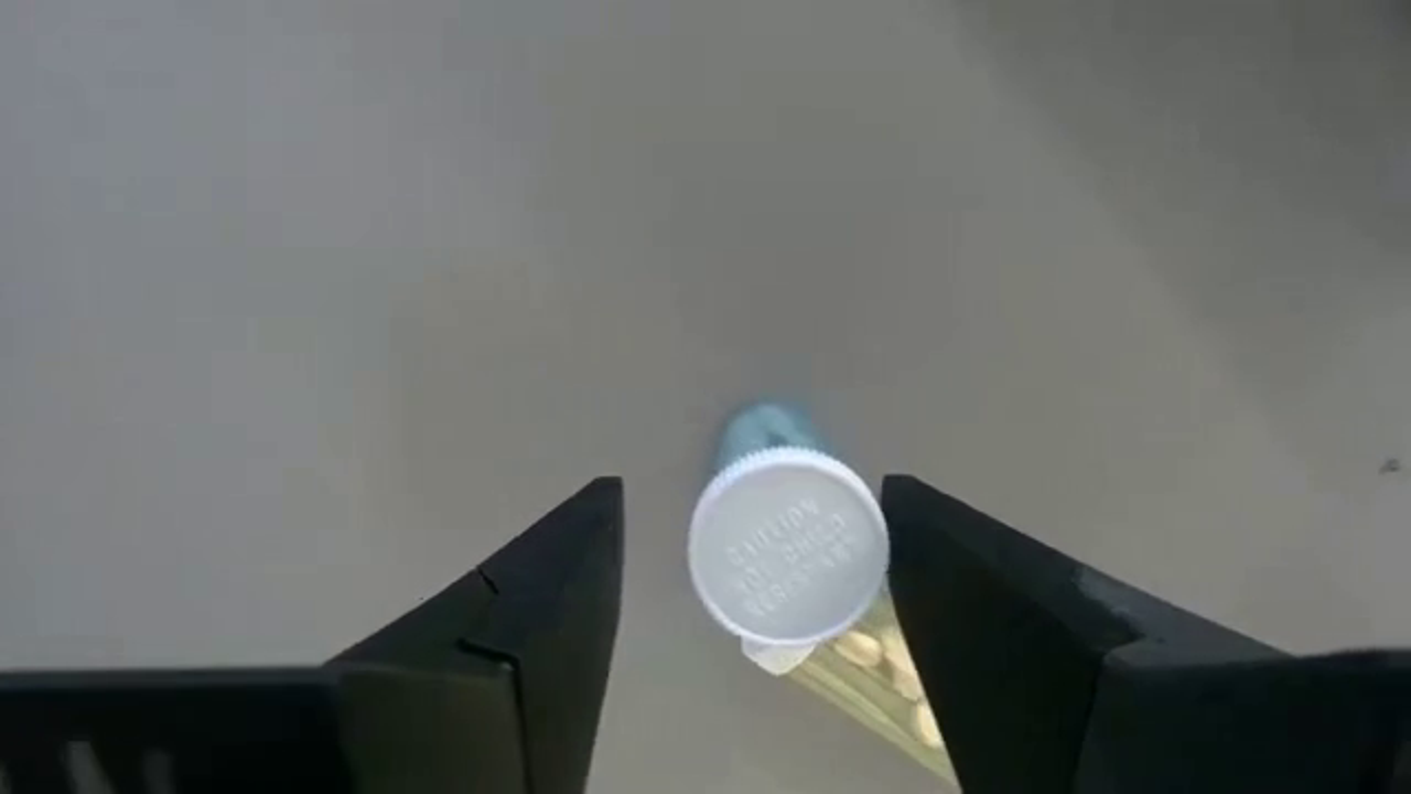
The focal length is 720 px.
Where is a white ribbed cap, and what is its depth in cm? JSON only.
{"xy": [785, 548], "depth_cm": 10.9}
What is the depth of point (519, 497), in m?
0.160
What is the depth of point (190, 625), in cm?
16.9
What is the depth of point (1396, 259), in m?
0.144
